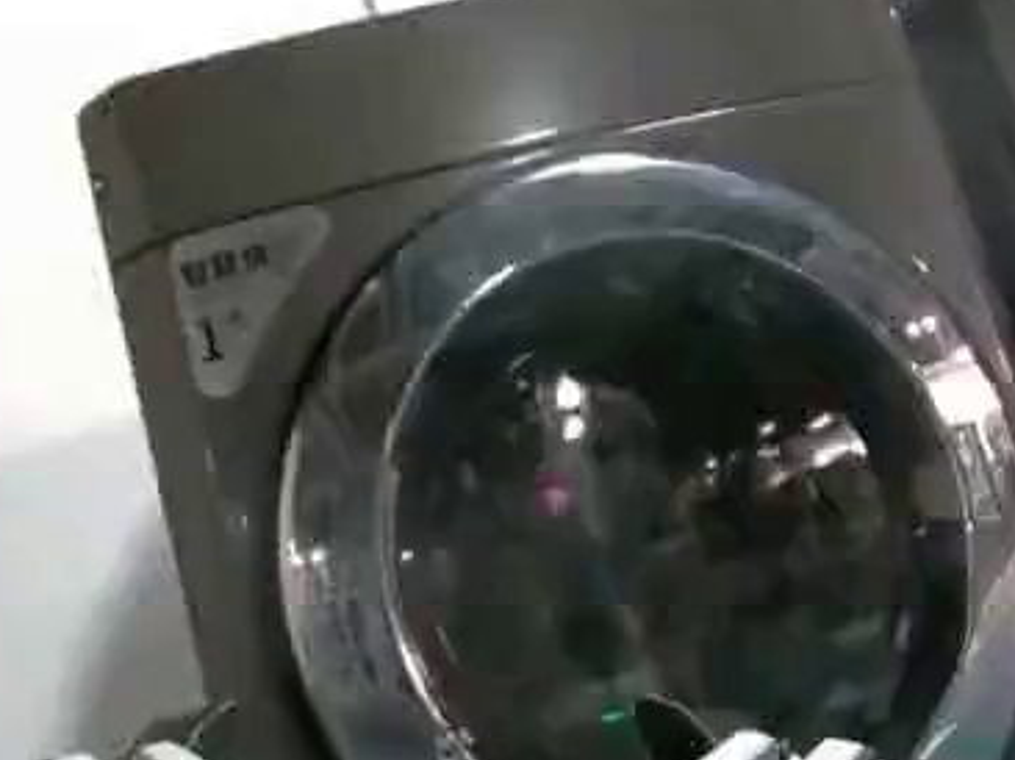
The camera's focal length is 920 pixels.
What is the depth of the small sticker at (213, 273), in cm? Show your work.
Real span ≈ 8.5 cm
Edge pixels: (171, 249), (275, 309)
Span in pixels = √((275 - 171)² + (309 - 249)²) = 120 px
Distance = focal length × real span / span in pixels = 920 × 8.5 / 120 = 65.2 cm
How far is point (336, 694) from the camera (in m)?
0.600
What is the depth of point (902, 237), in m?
0.724
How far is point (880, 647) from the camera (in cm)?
68.9
